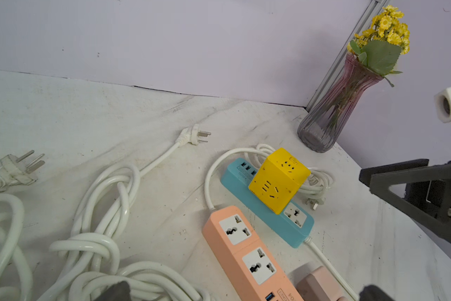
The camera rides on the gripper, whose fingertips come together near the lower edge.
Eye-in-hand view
<question>how much left or right till im lined up with the plug at 15,171</question>
<answer>left 231 mm</answer>
<question>How far is the plug at 15,171 beyond where the jaws currently end, along the gripper axis?</question>
<answer>144 mm</answer>
